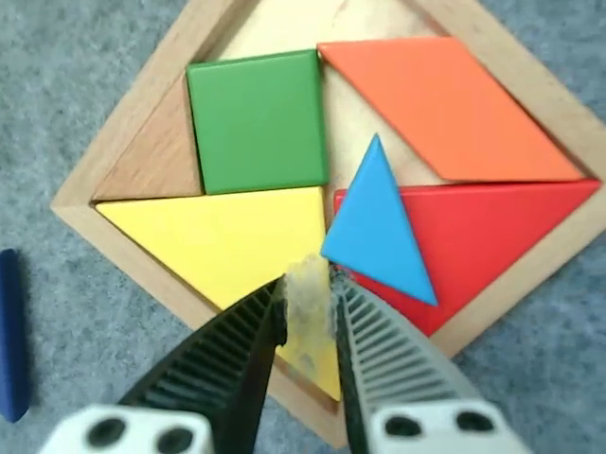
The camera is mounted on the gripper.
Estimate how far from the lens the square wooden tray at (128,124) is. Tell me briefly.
Close to 122 millimetres.
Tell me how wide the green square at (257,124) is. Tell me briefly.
I'd estimate 36 millimetres.
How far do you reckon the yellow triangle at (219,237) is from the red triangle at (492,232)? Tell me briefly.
Looks like 77 millimetres.
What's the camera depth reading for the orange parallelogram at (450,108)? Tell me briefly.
Roughly 110 millimetres.
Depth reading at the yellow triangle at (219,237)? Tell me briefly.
The yellow triangle at (219,237) sits about 127 millimetres away.
